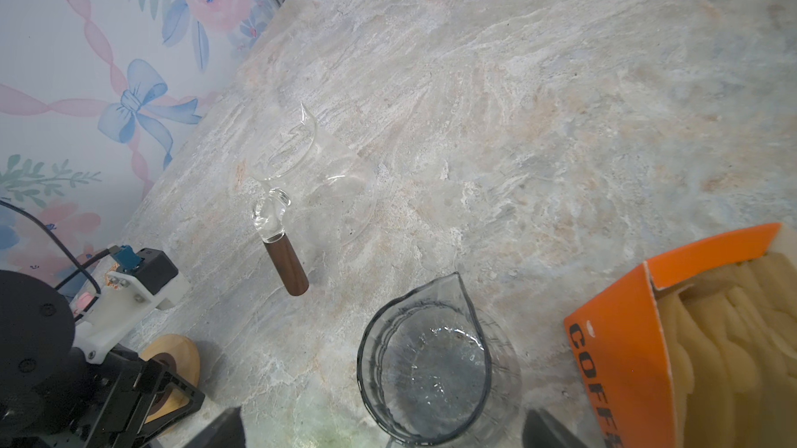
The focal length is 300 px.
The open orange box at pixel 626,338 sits fifteen centimetres from the camera.
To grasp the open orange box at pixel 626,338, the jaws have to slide right.
